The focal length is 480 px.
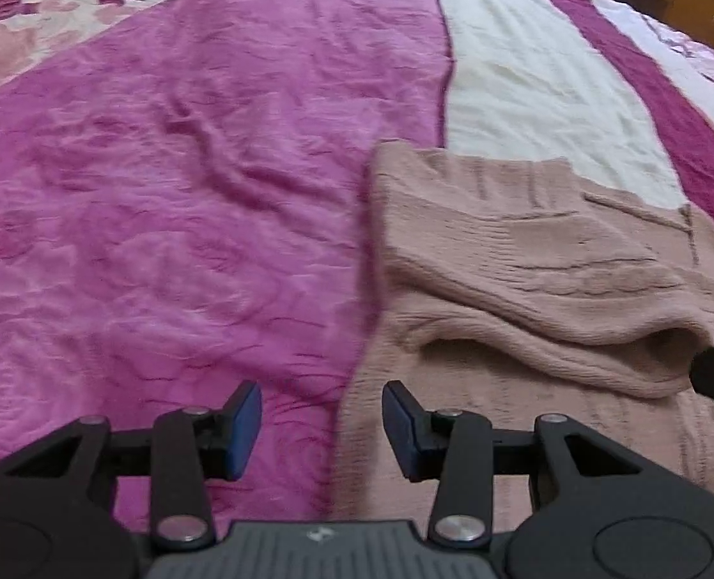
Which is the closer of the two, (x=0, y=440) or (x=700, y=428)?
(x=0, y=440)

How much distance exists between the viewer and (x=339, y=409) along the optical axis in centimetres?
19.5

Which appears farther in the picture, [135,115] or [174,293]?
[135,115]

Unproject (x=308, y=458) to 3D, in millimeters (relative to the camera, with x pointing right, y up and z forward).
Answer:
(-18, -67, 178)

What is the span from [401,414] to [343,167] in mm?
238

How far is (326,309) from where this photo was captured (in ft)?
0.759

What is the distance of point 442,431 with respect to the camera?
0.338ft

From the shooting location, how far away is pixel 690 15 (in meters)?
1.729

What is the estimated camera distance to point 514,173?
0.357 meters

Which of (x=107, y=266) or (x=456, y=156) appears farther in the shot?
(x=456, y=156)

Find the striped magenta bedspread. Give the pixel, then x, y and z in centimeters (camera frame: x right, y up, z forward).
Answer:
(123, 240), at (-12.9, 2.7, 24.0)

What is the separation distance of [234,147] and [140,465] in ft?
0.887

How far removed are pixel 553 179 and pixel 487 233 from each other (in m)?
0.131

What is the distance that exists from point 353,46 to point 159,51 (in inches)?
8.40

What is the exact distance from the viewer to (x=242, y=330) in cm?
21.2

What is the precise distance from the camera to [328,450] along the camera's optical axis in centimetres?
18.2

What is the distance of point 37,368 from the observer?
0.594 ft

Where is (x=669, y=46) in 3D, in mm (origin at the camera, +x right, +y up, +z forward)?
(840, 624, 927)
